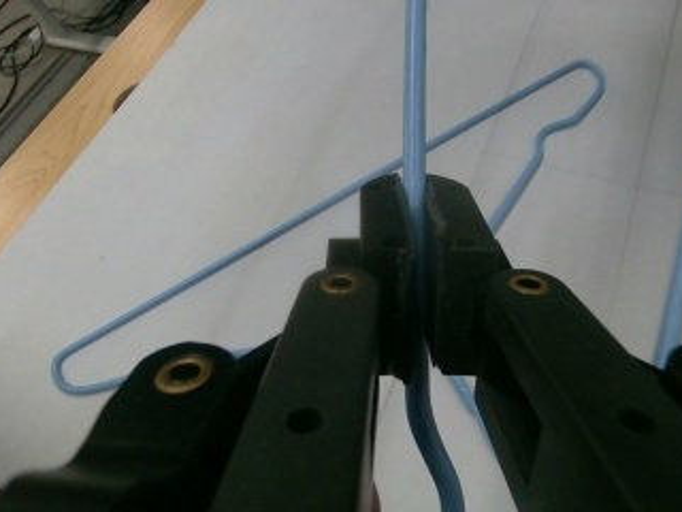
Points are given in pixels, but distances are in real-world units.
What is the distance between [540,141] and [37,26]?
2157 mm

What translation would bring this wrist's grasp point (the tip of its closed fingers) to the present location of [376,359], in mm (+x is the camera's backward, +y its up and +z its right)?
(37, -20, -8)

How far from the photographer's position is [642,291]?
22.7 centimetres

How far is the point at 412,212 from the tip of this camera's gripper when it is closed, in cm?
0.7

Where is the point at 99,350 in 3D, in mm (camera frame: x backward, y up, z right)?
(-288, -57, -144)

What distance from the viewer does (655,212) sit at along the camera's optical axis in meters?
0.245

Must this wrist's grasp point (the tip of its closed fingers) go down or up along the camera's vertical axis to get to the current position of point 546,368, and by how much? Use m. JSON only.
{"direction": "down", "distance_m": 0.019}

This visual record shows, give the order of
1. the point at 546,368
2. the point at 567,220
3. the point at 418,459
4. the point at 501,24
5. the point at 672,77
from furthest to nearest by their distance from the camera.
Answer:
the point at 501,24 > the point at 672,77 > the point at 567,220 > the point at 418,459 > the point at 546,368

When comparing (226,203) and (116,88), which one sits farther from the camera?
(116,88)

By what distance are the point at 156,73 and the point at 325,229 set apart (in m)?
0.232

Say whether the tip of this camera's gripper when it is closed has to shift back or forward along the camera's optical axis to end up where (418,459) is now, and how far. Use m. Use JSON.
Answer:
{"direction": "forward", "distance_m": 0.110}

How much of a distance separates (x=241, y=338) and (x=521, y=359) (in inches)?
8.72

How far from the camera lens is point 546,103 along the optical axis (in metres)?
0.296

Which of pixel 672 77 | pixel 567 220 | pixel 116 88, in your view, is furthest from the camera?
pixel 116 88

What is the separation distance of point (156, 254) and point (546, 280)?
0.282m

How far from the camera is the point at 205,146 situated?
0.351 m

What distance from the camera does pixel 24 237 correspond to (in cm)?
34.8

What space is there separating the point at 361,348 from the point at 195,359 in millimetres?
24

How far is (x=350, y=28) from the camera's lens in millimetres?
377

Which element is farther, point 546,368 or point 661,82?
point 661,82

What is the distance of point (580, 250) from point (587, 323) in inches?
7.98

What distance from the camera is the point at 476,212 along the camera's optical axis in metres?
0.097

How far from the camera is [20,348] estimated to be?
302 mm

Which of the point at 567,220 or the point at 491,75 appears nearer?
the point at 567,220

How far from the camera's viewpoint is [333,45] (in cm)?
37.2

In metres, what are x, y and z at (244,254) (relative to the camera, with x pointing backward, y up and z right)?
(-0.295, 0.001, -0.060)

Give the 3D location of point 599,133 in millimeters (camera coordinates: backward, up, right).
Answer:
(-276, 77, 162)
